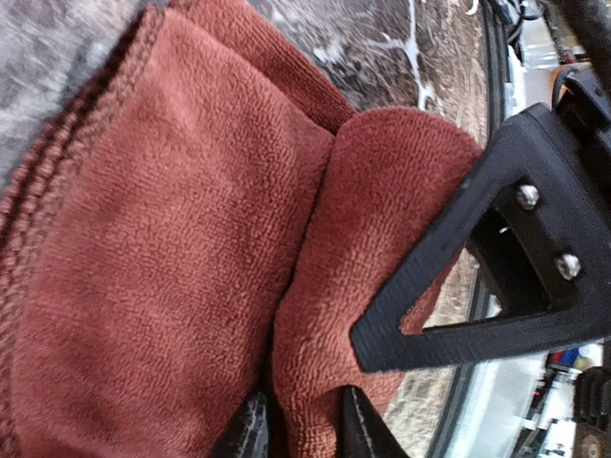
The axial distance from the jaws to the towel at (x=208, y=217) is 22mm.
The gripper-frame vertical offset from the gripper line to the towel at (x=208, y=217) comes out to 53mm up.
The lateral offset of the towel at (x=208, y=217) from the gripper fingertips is 28mm left.
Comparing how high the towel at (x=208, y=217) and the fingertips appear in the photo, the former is higher.
